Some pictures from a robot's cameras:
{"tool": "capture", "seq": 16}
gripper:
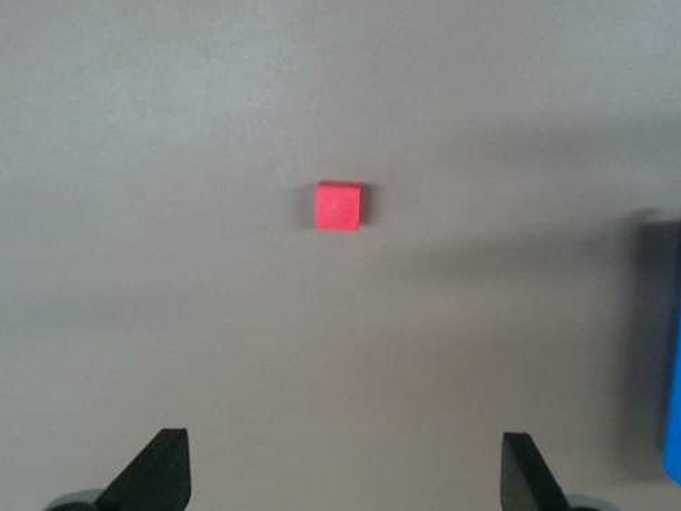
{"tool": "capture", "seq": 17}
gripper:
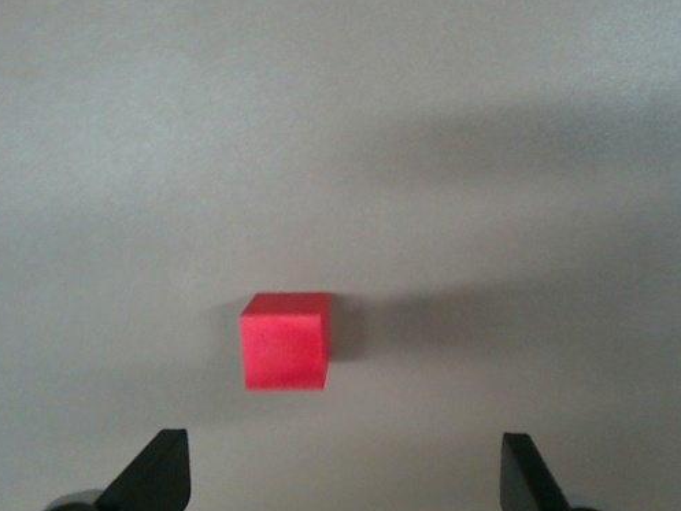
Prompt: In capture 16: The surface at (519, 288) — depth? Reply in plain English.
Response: The estimated depth of the surface at (519, 288) from the camera is 17.9 inches.

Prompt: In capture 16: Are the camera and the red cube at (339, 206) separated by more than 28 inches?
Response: nope

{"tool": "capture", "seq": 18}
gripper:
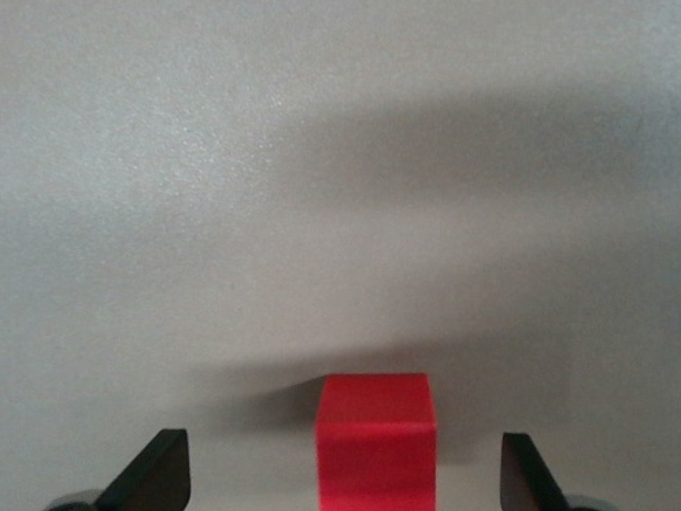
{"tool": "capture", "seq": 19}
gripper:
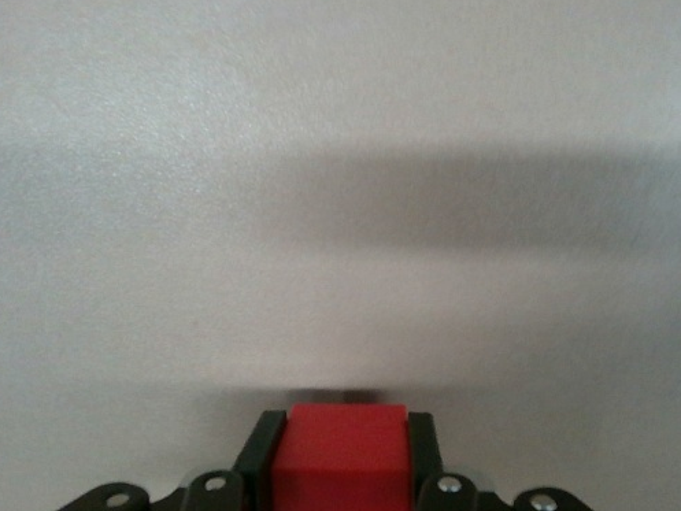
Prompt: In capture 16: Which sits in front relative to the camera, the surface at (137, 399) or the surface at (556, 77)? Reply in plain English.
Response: Between the surface at (137, 399) and the surface at (556, 77), the one more in the foreground is the surface at (556, 77).

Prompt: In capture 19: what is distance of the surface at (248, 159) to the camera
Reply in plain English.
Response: The z-distance from the camera to the surface at (248, 159) is 6.2 inches.

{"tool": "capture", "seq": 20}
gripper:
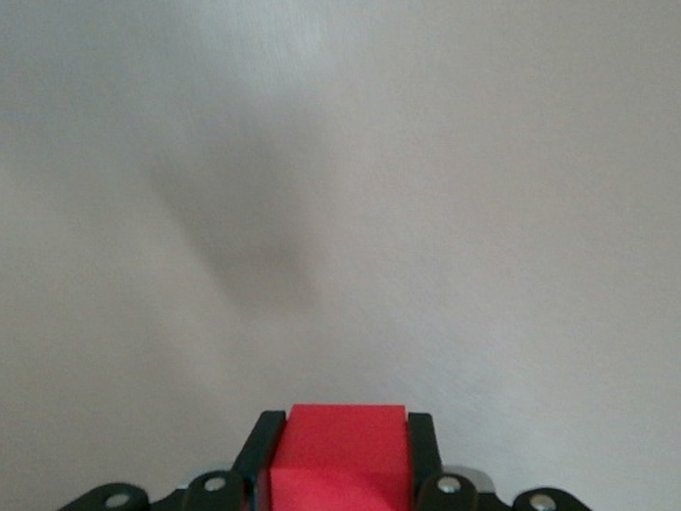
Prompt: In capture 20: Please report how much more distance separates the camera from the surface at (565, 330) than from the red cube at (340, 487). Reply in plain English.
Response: The depth gap between the red cube at (340, 487) and the farther surface at (565, 330) is 5.4 inches.

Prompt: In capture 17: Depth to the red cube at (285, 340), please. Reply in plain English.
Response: From where the picture was taken, the red cube at (285, 340) is about 8.5 inches away.

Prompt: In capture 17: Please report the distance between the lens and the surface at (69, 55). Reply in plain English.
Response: Seen from the camera, the surface at (69, 55) lies at a depth of 9.5 inches.

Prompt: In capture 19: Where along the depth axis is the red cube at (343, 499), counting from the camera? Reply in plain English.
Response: The distance from the camera to the red cube at (343, 499) is 4.9 inches.

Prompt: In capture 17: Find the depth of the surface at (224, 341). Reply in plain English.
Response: Looking through the camera, the surface at (224, 341) is about 10.3 inches away.

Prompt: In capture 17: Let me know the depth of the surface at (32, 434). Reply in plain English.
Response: In camera coordinates, the surface at (32, 434) has a depth of 11.1 inches.

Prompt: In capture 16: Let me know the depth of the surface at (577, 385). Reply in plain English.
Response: Seen from the camera, the surface at (577, 385) lies at a depth of 18.6 inches.

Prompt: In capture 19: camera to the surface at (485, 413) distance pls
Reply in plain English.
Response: Along the camera's viewing axis, the surface at (485, 413) is 6.4 inches out.

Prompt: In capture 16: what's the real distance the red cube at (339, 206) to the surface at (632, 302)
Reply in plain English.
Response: In the real scene, the red cube at (339, 206) and the surface at (632, 302) are separated by 10.6 inches, point to point.

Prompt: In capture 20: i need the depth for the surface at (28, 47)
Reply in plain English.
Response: The photo places the surface at (28, 47) at a depth of 9.3 inches.

